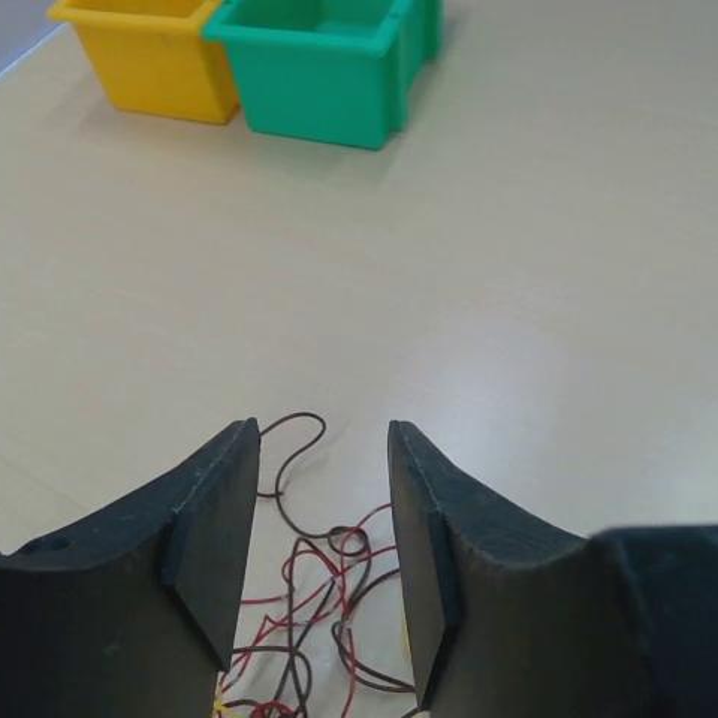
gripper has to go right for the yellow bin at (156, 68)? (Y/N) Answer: N
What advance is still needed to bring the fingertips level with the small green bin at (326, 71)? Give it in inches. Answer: ~11.1 inches
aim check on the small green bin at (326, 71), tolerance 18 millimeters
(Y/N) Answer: N
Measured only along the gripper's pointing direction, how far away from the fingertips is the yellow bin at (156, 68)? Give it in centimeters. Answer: ~32.9 centimeters
